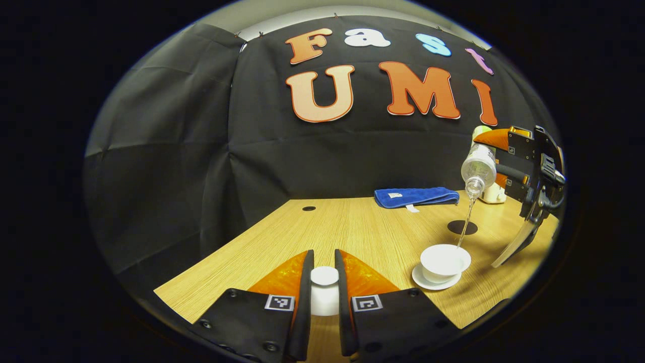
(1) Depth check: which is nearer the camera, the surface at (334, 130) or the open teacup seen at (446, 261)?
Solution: The open teacup seen at (446, 261)
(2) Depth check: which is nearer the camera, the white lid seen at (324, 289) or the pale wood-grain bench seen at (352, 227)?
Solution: The white lid
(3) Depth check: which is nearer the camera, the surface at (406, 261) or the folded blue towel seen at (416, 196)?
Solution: The surface at (406, 261)
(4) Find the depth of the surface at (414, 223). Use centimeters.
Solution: Approximately 43.5 cm
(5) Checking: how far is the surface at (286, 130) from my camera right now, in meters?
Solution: Approximately 0.691 m
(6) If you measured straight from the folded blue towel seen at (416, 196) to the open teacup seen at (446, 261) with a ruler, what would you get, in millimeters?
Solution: Approximately 477 mm
